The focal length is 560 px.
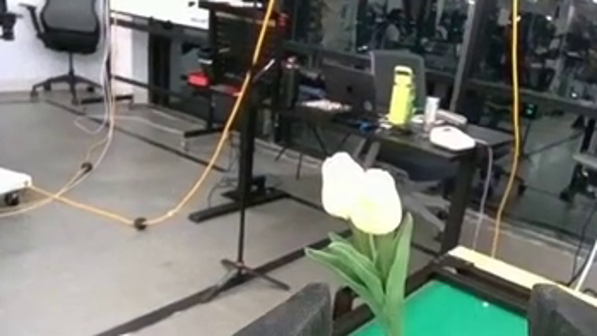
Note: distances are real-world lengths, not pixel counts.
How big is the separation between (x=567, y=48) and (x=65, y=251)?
3.11 metres

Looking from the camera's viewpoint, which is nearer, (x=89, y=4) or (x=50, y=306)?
(x=50, y=306)

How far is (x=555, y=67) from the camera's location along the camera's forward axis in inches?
136.30

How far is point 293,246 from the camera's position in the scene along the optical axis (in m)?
3.07

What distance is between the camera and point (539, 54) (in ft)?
11.50

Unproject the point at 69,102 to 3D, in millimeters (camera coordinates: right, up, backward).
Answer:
(-2029, 573, -5373)

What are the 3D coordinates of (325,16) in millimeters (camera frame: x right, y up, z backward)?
(195, 980, -3738)

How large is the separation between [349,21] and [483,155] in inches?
66.60

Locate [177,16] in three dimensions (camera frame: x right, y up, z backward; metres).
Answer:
(-0.963, 1.221, -4.834)

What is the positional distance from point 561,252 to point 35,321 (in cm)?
279.7

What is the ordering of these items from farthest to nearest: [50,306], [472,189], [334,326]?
[472,189] > [50,306] > [334,326]

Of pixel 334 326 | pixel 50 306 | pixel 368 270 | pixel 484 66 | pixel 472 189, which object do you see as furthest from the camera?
pixel 484 66

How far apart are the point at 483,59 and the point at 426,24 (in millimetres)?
458

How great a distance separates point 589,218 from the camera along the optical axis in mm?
3367

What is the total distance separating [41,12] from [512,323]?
5.01m

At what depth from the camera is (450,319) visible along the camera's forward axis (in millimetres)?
798

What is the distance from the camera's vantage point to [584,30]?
10.991 ft

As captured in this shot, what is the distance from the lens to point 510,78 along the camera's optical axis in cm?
350.5

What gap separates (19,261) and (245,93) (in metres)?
1.29

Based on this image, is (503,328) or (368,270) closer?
(368,270)

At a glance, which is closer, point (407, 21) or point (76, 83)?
point (407, 21)

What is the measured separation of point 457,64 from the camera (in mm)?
3683

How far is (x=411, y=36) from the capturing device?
151.56 inches
